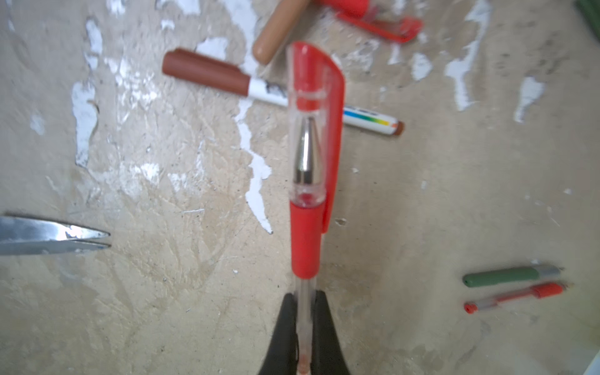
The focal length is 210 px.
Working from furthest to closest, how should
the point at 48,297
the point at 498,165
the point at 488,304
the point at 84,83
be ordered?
the point at 488,304 → the point at 498,165 → the point at 48,297 → the point at 84,83

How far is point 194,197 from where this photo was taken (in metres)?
0.132

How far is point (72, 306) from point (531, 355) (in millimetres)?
483

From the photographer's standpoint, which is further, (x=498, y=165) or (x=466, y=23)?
(x=498, y=165)

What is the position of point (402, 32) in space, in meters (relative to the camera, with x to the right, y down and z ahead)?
(0.062, -0.086, 0.126)

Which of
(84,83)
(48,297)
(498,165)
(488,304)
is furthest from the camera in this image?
(488,304)

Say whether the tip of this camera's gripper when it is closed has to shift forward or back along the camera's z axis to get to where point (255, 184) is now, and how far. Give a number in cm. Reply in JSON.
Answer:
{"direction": "forward", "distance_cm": 4.2}

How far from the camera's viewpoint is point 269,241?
15.1cm

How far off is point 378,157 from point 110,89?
163 mm

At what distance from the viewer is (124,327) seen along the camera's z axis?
14.8 cm

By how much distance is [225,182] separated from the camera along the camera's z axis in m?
0.133

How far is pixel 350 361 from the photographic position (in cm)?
20.3

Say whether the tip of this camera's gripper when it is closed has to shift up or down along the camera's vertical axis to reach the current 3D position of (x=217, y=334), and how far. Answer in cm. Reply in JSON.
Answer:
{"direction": "down", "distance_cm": 5.7}

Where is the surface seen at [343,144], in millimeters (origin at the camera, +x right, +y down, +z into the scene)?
(30, -26, 142)

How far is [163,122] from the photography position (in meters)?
0.118

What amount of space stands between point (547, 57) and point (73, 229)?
1.100ft

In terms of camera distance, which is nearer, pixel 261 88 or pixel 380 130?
pixel 261 88

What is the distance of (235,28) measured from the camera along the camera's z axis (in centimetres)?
11.2

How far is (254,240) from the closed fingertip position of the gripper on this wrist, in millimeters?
64

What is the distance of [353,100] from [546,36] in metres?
0.150

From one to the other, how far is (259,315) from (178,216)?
0.315 feet

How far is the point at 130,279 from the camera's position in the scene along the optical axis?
139 millimetres

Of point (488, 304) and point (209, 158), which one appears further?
point (488, 304)

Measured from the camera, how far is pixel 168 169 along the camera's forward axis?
0.125 metres

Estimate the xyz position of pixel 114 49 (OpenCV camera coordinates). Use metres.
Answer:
(-0.092, -0.065, 0.106)

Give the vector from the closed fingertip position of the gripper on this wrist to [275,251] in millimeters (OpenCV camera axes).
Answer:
(-17, -7, 59)

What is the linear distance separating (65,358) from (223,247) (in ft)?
0.431
